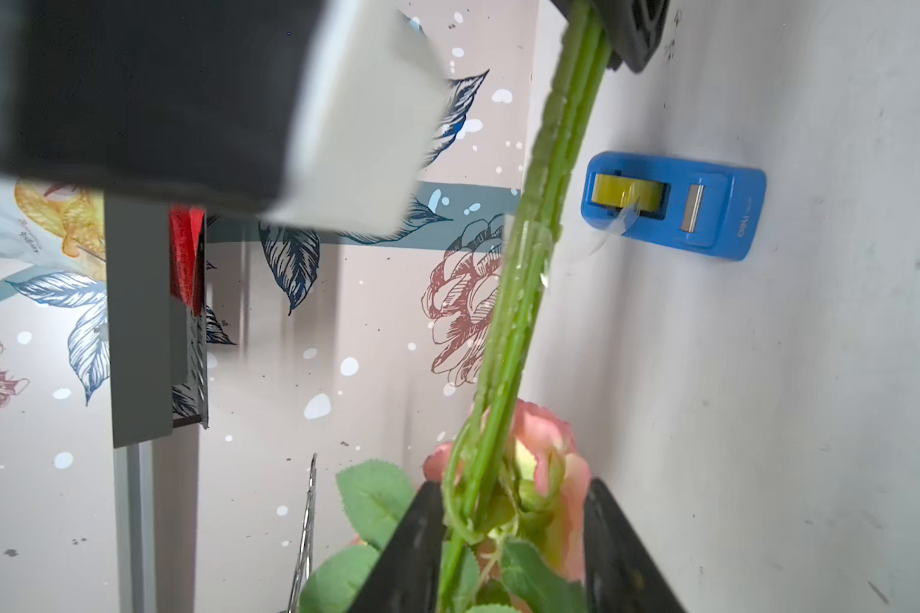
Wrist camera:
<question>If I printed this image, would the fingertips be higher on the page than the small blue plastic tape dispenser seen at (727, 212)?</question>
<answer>No.</answer>
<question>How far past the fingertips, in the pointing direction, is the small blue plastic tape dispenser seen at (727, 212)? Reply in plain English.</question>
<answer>Along where the gripper points, the separation between its tips and the small blue plastic tape dispenser seen at (727, 212) is 6.1 inches.</answer>
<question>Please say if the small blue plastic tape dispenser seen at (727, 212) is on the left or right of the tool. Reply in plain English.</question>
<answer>Relative to the gripper, the small blue plastic tape dispenser seen at (727, 212) is on the right.</answer>
